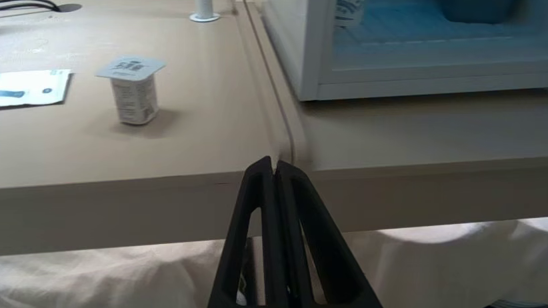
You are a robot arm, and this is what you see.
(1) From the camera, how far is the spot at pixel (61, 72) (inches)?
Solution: 24.2
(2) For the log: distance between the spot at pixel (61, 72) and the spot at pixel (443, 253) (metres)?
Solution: 0.665
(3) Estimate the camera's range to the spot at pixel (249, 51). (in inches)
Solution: 25.7
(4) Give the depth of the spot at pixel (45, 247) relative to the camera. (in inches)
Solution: 18.3
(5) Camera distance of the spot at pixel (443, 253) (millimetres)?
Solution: 743
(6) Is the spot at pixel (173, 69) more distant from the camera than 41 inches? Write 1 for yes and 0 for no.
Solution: 0
